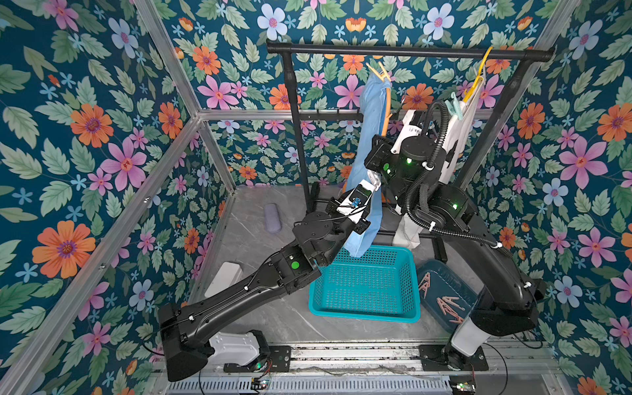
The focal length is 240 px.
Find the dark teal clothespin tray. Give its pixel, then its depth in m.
(442, 289), 0.890 m
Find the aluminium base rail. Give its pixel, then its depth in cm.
(316, 369), 73.3 cm
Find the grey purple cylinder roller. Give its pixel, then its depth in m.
(270, 209), 1.106 m
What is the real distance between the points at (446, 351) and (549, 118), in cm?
78.6
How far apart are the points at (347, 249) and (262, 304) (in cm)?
28.5
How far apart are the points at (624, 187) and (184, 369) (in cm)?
100.8
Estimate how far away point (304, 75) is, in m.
0.845
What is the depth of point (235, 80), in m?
0.858
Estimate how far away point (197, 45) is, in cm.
77.5
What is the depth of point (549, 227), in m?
0.777
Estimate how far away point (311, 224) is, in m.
0.428
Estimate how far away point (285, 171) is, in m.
1.193
